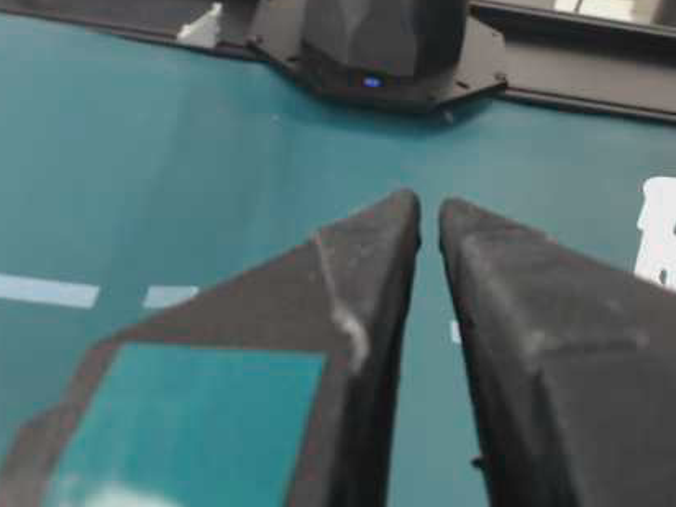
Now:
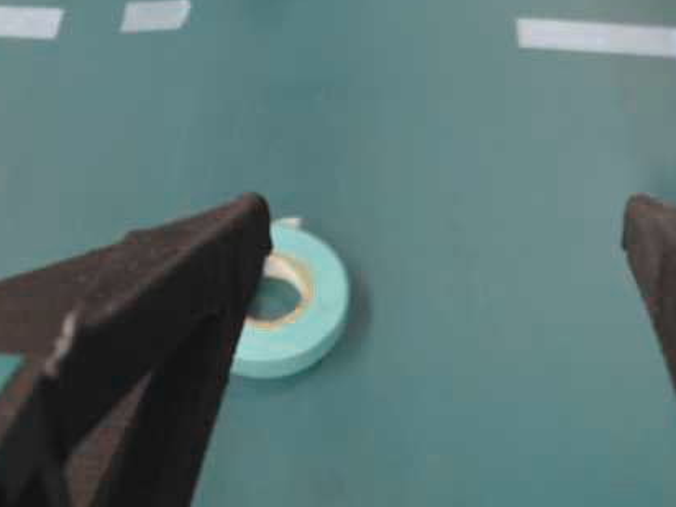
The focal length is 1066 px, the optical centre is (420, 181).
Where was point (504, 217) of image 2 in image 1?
[435, 466]
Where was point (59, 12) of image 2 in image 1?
[96, 289]
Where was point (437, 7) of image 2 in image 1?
hidden
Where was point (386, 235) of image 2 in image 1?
hidden
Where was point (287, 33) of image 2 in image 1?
hidden
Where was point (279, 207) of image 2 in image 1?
hidden
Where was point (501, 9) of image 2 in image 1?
[440, 313]
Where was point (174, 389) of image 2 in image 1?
on the gripper
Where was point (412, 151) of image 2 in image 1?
hidden
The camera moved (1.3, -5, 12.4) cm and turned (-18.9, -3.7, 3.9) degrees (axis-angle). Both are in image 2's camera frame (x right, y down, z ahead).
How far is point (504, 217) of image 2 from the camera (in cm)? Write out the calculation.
Match in image 1: (435, 466)
Lens distortion: small
Without the rotation = (435, 466) rotated by (18.9, 3.7, -3.9) degrees = (510, 104)
Parallax in y = 104 − 217 = -113 px
Pixels from centre = 104 − 181 = -77 px
Depth = (focal length × move down − pixels from centre × move ahead) ÷ parallax = (1066 × (-5) − (-77) × 12.4) ÷ (-113) = (-5330 − (-954.8)) ÷ (-113) = -4375.2 ÷ (-113) = 38.7 cm
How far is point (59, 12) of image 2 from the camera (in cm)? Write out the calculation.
Match in image 1: (96, 289)
Lens distortion: small
Without the rotation = (96, 289) rotated by (18.9, 3.7, -3.9) degrees = (161, -46)
Parallax in x = 161 − 59 = 102 px
Pixels from centre = 161 − 420 = -259 px
Depth = (focal length × move right − pixels from centre × move ahead) ÷ parallax = (1066 × 1.3 − (-259) × 12.4) ÷ 102 = (1385.8 − (-3211.6)) ÷ 102 = 4597.4 ÷ 102 = 45.1 cm
